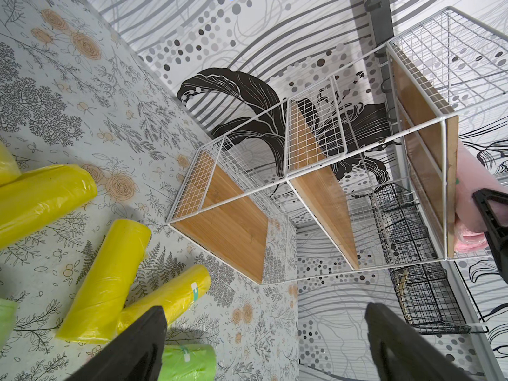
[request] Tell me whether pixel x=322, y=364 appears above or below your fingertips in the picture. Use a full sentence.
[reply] Pixel x=322, y=364 appears below the fingertips in the picture.
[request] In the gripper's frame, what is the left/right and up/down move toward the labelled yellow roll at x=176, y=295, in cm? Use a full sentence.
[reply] The in-plane displacement from the gripper axis to the labelled yellow roll at x=176, y=295 amounts to 12.7 cm left and 18.0 cm down.
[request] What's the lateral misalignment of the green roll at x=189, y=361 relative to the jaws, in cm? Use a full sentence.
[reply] Compared with the fingertips, the green roll at x=189, y=361 sits off to the side by 10.6 cm left.
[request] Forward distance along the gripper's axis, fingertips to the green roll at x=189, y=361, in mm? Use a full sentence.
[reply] Only counting the approach direction, the green roll at x=189, y=361 is forward of the fingertip plane by 107 mm.
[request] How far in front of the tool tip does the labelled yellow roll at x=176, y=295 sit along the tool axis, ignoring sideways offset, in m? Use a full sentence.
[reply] Along the gripper's pointing direction, the labelled yellow roll at x=176, y=295 lies ahead of the fingertips by 0.152 m.
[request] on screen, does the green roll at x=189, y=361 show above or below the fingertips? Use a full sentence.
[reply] In the image, the green roll at x=189, y=361 is below the fingertips.
